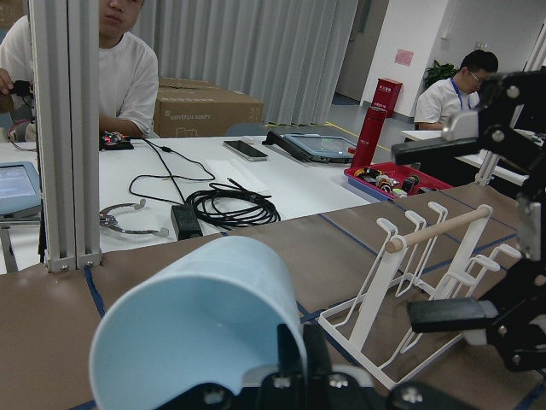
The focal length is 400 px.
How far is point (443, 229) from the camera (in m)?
0.484
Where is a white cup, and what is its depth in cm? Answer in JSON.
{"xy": [198, 324], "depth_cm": 20.9}
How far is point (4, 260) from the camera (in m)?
0.643
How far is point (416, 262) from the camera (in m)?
0.743
